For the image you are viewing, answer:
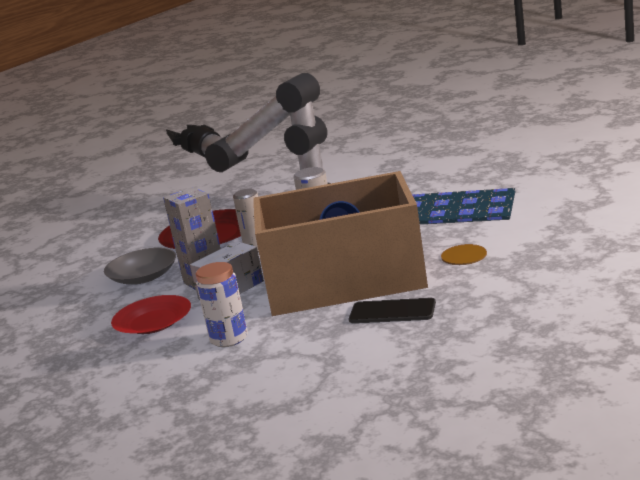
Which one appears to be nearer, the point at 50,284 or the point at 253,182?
the point at 50,284

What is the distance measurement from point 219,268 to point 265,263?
0.105 meters

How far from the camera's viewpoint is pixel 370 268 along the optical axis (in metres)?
1.882

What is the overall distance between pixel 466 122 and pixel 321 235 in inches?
43.42

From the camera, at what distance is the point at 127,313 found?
1990 millimetres

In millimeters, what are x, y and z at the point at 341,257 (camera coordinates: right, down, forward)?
(40, 32, 1869)

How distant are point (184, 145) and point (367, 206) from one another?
2.127 ft

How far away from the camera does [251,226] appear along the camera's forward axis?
217.4 cm

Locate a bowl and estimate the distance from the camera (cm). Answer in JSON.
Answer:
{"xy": [140, 266], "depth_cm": 222.3}

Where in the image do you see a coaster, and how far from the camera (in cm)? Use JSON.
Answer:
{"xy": [464, 254], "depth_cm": 200.7}

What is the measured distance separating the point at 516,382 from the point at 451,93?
5.611 ft

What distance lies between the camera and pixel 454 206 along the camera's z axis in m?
2.236

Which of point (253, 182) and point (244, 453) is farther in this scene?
point (253, 182)

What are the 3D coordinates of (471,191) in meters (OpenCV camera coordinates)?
(0.346, -0.111, 2.304)

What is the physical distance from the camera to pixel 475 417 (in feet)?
4.874

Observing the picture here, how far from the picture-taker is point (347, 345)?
1.751 m

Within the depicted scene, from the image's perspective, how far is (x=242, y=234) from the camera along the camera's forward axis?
7.190 feet

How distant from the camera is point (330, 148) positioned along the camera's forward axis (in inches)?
110.55

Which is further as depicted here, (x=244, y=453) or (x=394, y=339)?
(x=394, y=339)
